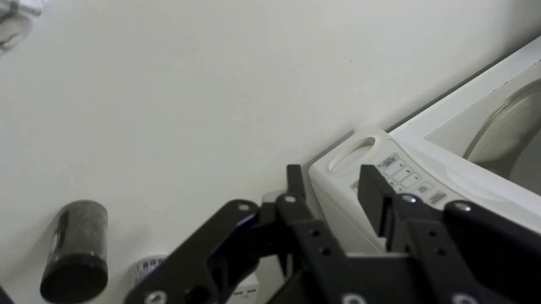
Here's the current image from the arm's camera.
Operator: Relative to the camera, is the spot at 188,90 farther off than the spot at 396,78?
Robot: no
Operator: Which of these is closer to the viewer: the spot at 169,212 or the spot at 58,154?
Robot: spot at 58,154
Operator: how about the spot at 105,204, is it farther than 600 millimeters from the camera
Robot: no
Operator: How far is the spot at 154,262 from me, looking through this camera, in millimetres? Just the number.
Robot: 348
